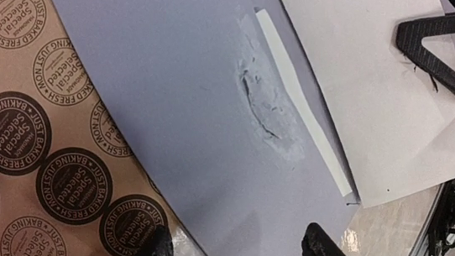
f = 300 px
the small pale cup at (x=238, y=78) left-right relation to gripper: can't see any small pale cup
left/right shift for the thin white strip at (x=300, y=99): right 0.04 meters
